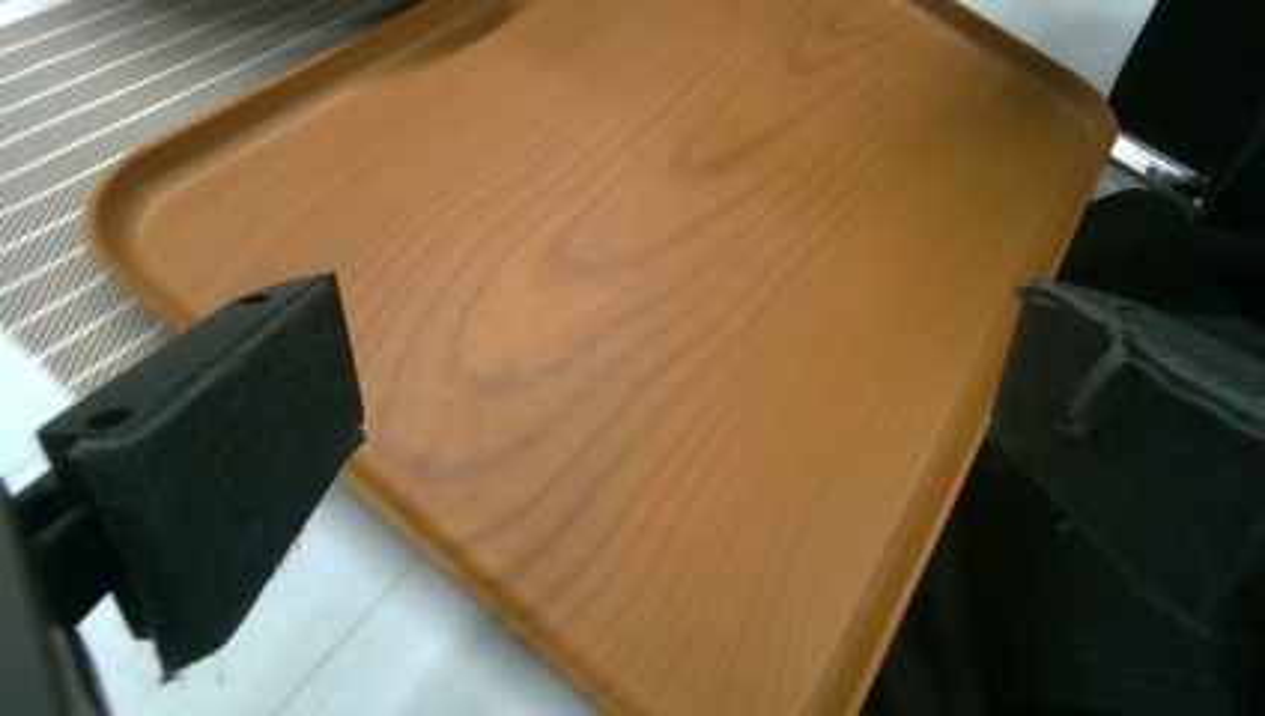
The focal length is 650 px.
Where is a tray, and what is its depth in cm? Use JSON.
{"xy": [681, 219], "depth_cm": 24.5}
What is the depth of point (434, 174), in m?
0.23
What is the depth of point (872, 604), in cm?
18.7
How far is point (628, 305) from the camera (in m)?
0.22
